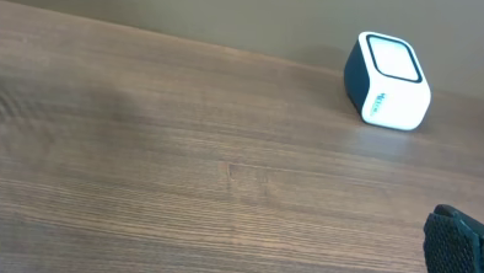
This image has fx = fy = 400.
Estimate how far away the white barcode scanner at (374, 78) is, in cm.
54.1
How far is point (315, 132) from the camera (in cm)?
48.2
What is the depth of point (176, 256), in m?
0.288
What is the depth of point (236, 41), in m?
0.638
